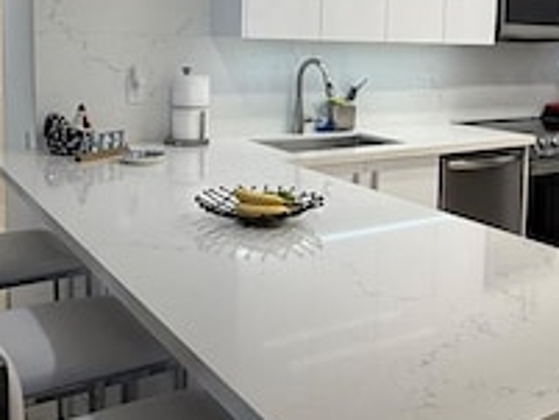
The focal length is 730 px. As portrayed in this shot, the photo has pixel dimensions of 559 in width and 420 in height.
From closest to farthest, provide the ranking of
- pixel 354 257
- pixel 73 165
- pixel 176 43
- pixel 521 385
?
pixel 521 385 → pixel 354 257 → pixel 73 165 → pixel 176 43

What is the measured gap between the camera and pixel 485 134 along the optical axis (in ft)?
12.1

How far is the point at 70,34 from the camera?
309 cm

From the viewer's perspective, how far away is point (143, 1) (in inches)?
126

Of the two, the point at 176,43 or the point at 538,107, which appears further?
the point at 538,107

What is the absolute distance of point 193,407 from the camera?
1445mm

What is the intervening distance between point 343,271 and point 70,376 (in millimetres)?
648

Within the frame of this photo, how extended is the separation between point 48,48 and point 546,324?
241 centimetres

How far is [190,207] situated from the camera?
2180mm

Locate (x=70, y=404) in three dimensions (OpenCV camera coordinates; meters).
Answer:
(-0.73, 0.68, 2.84)

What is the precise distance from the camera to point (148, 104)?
132 inches

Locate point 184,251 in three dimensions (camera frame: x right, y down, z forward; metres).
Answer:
(-0.21, 0.09, 1.75)

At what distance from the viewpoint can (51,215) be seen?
6.89ft

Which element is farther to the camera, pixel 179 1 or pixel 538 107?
pixel 538 107

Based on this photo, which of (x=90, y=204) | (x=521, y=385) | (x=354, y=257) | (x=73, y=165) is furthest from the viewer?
(x=73, y=165)

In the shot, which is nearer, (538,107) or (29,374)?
(29,374)

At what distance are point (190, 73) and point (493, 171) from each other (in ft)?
5.11

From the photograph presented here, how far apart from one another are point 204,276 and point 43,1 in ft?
6.25

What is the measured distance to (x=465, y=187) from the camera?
3537 millimetres

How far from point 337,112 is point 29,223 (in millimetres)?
1587

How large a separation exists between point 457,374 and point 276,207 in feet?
2.83

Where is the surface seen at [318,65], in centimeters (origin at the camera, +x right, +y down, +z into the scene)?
(22, -79, 384)

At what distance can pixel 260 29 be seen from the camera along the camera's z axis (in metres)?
3.18
